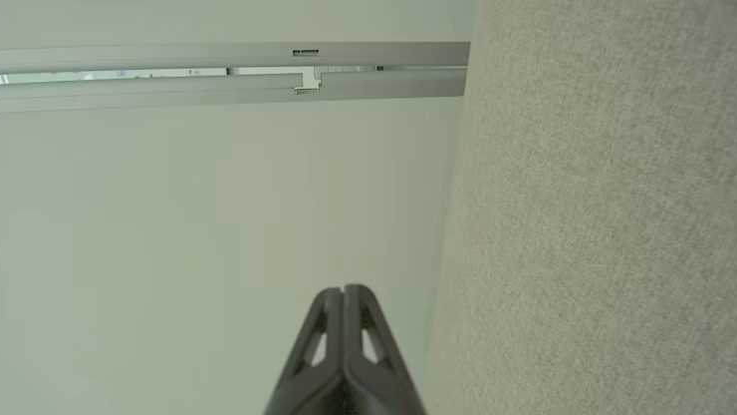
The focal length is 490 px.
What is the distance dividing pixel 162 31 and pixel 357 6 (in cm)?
25.9

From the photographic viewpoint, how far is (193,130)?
0.702 metres

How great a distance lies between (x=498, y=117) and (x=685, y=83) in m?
0.159

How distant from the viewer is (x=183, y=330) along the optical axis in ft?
2.724

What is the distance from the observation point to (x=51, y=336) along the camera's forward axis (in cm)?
78.6

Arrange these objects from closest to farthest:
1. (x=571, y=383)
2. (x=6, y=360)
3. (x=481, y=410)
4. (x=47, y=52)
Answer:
1. (x=571, y=383)
2. (x=481, y=410)
3. (x=47, y=52)
4. (x=6, y=360)

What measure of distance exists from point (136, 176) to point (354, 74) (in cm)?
34.9

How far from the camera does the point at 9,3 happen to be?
605mm

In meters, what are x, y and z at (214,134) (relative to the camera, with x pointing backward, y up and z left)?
(-0.708, 0.106, 0.223)

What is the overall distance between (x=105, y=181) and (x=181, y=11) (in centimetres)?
26.6

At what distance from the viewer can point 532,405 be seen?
26.6cm

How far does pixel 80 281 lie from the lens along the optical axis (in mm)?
758

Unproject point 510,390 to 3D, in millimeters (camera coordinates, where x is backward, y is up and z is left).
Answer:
(-295, -110, -85)

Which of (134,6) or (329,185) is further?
(329,185)

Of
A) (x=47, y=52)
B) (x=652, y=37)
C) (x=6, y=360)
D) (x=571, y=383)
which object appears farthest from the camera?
(x=6, y=360)

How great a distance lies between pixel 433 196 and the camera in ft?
2.628

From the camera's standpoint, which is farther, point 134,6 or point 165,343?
point 165,343

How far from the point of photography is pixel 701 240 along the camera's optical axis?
0.162 m

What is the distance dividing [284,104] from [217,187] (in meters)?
0.162

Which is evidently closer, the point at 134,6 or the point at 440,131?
the point at 134,6

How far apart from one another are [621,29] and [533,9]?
0.088 meters

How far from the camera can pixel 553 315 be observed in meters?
0.247

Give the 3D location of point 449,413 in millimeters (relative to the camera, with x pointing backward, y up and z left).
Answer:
(-422, -180, -71)
